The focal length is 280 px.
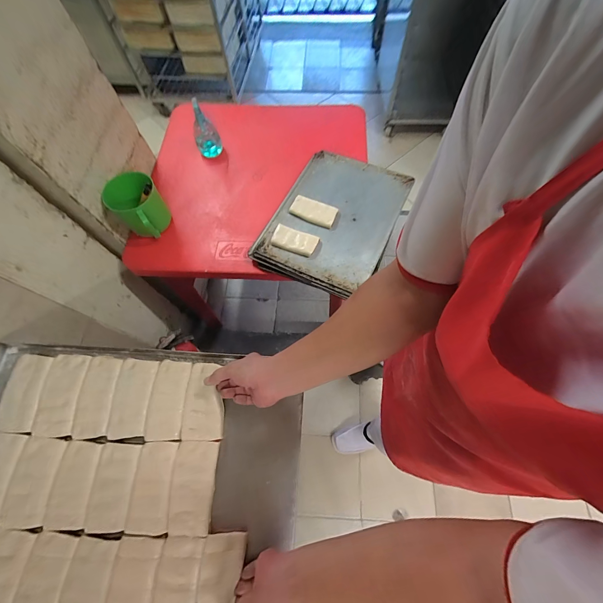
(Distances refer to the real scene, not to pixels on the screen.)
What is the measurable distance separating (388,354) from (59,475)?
0.59 meters

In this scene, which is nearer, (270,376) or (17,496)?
(270,376)

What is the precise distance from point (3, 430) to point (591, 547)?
32.00 inches

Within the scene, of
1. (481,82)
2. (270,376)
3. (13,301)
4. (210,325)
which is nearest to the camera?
(481,82)

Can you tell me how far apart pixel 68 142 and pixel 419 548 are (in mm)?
1038

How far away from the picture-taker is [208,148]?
1.08 metres

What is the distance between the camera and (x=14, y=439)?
20.37 inches

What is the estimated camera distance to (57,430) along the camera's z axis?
0.52 meters

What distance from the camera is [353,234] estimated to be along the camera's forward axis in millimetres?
848

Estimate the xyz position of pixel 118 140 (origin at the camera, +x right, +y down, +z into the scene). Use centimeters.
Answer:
(-57.7, -50.9, 89.3)

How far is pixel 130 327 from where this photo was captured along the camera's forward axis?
3.252ft

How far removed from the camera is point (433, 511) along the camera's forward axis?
3.743ft

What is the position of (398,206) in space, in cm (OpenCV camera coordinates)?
(29.9, -29.3, 86.4)

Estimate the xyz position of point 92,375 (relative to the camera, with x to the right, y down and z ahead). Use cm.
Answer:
(-40.1, 14.2, 55.0)

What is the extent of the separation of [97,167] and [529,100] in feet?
3.26

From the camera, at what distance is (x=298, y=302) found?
157.9cm

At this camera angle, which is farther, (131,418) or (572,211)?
(131,418)

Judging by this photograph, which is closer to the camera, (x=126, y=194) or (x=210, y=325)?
(x=126, y=194)

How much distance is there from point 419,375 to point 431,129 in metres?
2.41

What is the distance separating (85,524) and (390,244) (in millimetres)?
874

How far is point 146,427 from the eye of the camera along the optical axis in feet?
1.68

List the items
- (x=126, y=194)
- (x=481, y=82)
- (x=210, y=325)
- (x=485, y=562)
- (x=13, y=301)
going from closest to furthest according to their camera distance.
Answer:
1. (x=481, y=82)
2. (x=485, y=562)
3. (x=13, y=301)
4. (x=126, y=194)
5. (x=210, y=325)

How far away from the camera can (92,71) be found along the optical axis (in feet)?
2.55
